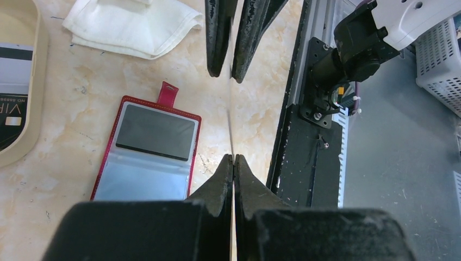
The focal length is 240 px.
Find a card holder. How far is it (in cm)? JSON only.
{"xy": [146, 168], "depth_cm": 27.2}
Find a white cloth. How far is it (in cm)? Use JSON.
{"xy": [122, 26], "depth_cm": 31.2}
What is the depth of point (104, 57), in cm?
30.0
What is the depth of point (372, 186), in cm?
42.8
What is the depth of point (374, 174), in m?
0.441
